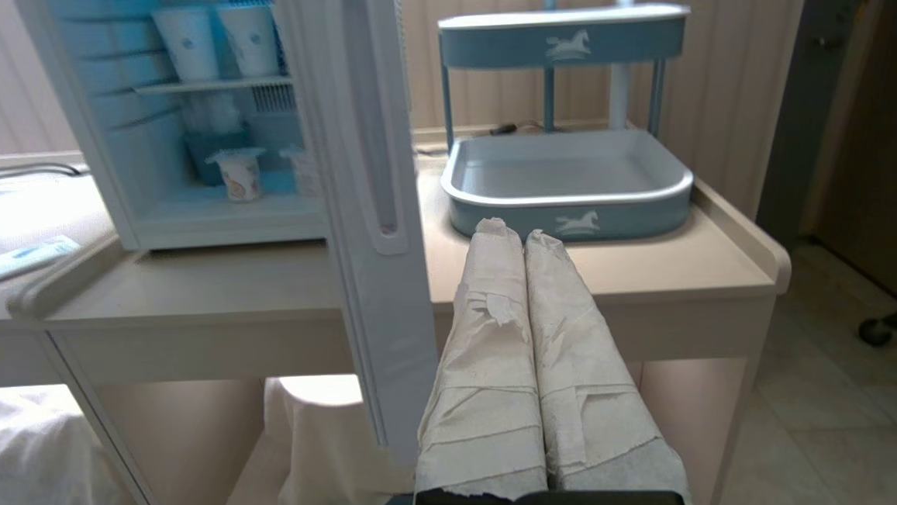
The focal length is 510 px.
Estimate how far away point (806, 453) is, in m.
1.441
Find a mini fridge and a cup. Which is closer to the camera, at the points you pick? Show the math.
Mini fridge: pixel (322, 111), depth ≈ 22.5 cm
Cup: pixel (181, 22), depth ≈ 66.3 cm
Depths: 22.5 < 66.3
Closer to the camera: mini fridge
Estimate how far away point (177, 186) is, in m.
0.725
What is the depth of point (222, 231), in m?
0.662
